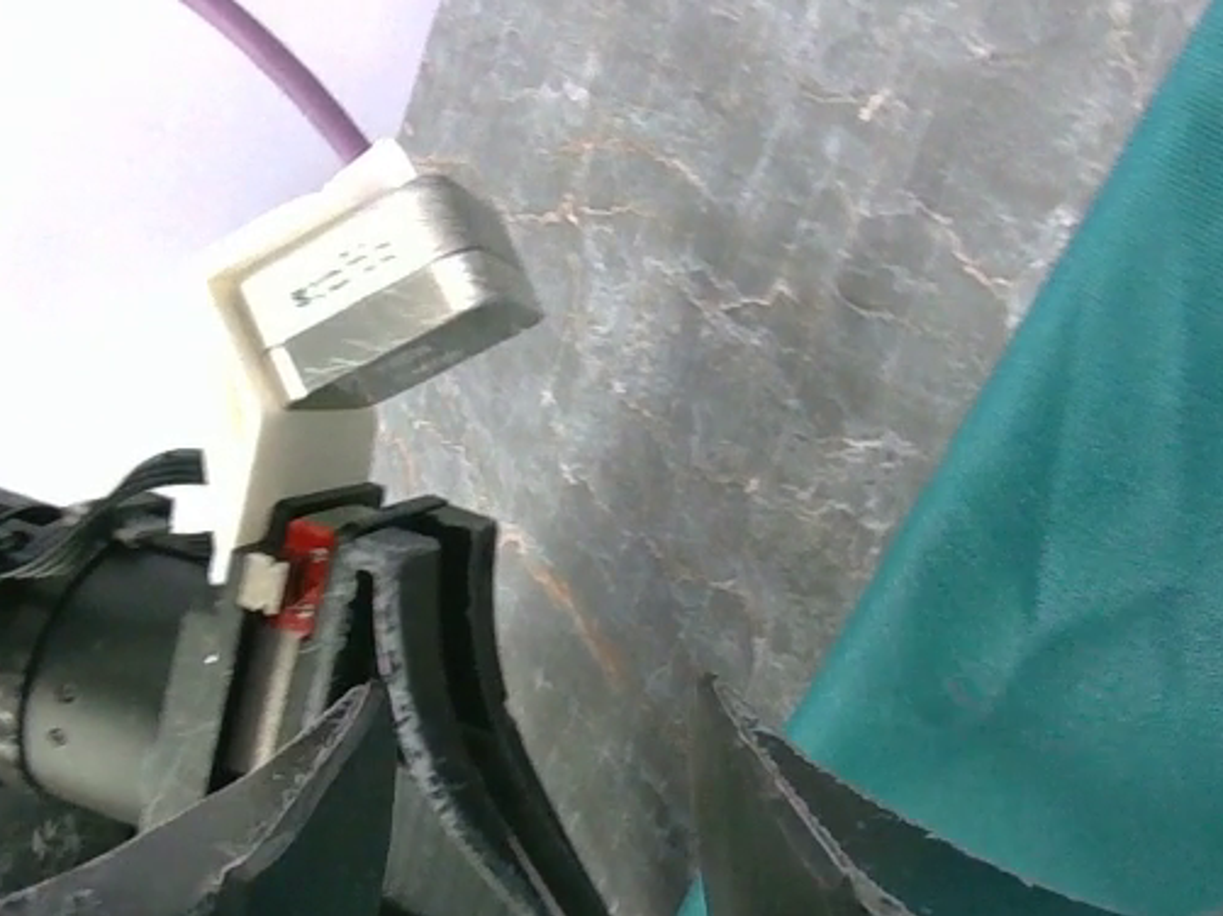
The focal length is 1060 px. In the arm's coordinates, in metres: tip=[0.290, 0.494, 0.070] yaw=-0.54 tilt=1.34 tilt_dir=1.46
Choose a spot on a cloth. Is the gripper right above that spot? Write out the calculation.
Cloth: at (1207, 676)
Where the gripper would land: (816, 718)
Gap right in the image ≈ 0.060 m
Gap up in the image ≈ 0.002 m
Image right, in the arm's axes = (cos(yaw), sin(yaw)) = (cos(-0.54), sin(-0.54)) = (0.858, -0.514)
Image up, in the arm's axes = (-sin(yaw), cos(yaw)) = (0.514, 0.858)
Move = gap right × image right + gap up × image up = 0.060 × (0.858, -0.514) + 0.002 × (0.514, 0.858) = (0.053, -0.029) m
Target = tip + move = (0.290, 0.494) + (0.053, -0.029) = (0.343, 0.465) m
Length of the move = √(0.053² + (-0.029)²) = 0.060 m
Lined up (within 0.02 m)? 0.060 ≥ 0.02, so no
